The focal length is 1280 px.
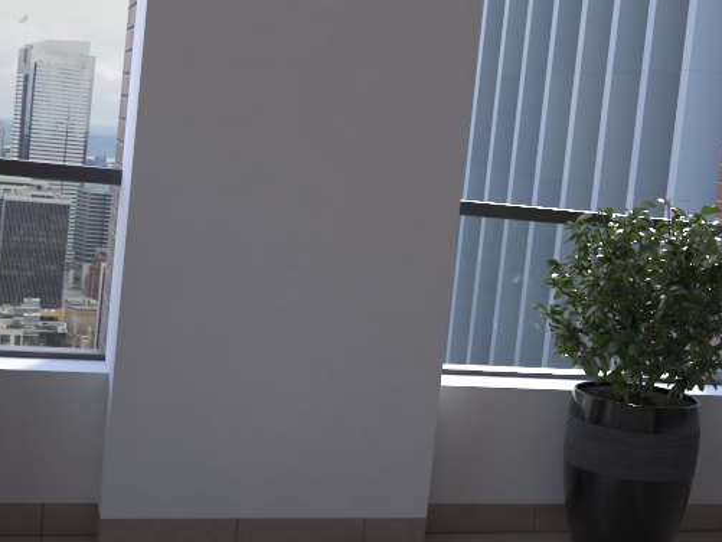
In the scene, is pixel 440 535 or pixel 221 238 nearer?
pixel 221 238

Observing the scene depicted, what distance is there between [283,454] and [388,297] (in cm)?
57

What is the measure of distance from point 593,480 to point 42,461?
1674mm

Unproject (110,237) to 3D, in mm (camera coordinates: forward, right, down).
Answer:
(4090, -777, -107)

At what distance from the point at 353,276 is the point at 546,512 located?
1137 mm

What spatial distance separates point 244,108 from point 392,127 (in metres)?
0.45

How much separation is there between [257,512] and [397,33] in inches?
59.7

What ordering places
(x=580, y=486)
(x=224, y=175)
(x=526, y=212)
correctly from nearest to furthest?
(x=224, y=175)
(x=580, y=486)
(x=526, y=212)

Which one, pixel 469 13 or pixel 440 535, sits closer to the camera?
pixel 469 13

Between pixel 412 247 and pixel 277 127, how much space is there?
560 mm

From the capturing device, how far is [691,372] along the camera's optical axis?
399 centimetres

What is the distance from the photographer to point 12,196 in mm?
3999

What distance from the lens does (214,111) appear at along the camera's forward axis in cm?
377

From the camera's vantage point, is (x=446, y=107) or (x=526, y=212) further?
(x=526, y=212)

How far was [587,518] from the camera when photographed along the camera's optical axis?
13.3ft

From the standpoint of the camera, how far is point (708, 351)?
3779mm

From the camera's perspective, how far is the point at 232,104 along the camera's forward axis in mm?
3781

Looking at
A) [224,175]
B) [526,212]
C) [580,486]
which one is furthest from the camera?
[526,212]

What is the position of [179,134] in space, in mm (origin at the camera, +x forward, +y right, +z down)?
(3755, -520, -394)

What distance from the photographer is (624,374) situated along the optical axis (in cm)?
397

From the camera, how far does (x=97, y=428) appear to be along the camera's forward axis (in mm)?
3961

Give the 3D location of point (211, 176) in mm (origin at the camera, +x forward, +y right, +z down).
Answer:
(3793, -434, -277)

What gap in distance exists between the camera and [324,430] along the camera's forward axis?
157 inches
